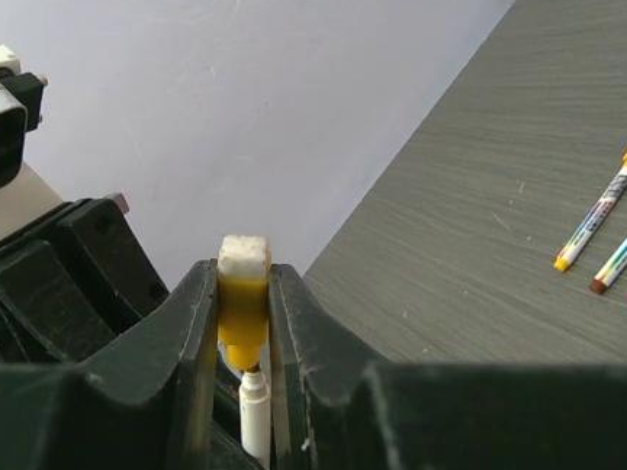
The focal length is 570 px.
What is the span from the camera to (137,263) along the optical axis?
20.7 centimetres

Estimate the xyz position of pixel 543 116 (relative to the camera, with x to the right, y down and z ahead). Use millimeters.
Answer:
(237, -123, 611)

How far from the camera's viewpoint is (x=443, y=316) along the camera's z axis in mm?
546

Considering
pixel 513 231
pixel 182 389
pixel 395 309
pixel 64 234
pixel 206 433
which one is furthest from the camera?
pixel 395 309

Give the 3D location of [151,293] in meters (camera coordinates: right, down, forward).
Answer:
(-0.060, 0.022, 0.208)

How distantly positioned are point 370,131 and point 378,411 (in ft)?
2.683

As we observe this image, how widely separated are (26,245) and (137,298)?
0.042 meters

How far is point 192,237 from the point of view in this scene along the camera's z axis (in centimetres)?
77.1

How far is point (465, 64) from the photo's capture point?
0.870 meters

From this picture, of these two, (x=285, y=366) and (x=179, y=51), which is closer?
(x=285, y=366)

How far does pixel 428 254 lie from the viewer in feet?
2.017

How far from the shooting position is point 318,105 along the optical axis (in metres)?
0.796

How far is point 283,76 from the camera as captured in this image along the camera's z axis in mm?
766

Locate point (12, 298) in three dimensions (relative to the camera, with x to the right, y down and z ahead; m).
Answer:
(-0.096, 0.020, 0.174)

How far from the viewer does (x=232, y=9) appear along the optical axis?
719 millimetres

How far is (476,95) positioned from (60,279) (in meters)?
0.644

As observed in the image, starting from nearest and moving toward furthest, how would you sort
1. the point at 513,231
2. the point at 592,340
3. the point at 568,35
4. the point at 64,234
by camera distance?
the point at 64,234, the point at 592,340, the point at 513,231, the point at 568,35

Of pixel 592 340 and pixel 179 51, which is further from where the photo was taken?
pixel 179 51

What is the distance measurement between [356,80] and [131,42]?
0.314 metres

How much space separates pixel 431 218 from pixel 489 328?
180mm

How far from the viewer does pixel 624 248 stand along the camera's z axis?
440 mm

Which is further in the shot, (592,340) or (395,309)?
(395,309)

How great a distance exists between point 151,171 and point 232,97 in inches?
5.76
